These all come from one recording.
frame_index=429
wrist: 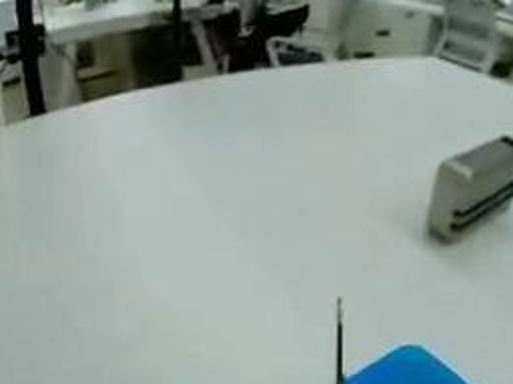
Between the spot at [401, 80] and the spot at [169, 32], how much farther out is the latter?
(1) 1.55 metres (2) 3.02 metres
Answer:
1
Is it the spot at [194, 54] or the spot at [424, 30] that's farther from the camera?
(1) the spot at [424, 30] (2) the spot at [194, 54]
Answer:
1
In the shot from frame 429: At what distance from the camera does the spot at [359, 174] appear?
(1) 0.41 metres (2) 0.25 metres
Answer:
1
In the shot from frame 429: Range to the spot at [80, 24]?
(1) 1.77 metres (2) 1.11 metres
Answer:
1
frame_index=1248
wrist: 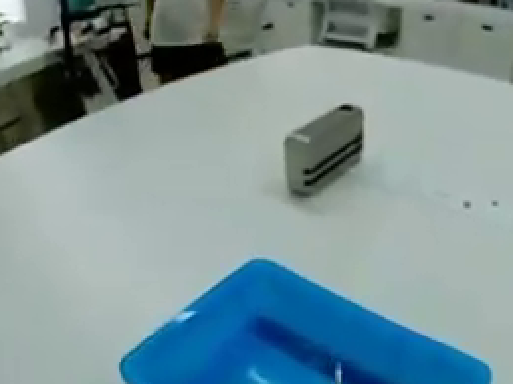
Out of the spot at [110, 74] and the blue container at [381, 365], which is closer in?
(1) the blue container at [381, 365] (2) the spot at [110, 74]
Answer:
1
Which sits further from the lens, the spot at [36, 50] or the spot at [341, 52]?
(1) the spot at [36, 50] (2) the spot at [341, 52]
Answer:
1
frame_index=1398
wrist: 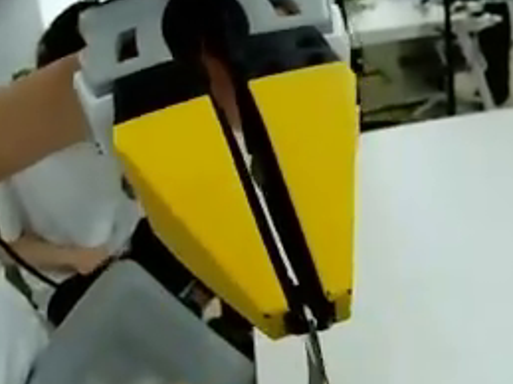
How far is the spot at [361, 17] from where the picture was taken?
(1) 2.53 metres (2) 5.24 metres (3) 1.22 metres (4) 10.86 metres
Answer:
1
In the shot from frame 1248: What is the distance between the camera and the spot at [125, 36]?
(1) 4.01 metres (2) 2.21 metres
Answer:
2
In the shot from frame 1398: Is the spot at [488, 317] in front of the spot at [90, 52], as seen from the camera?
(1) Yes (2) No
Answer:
2
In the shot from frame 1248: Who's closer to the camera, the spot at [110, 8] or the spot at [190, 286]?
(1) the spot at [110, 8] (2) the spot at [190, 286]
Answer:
2
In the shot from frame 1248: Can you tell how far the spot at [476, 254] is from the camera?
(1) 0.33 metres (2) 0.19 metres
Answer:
1
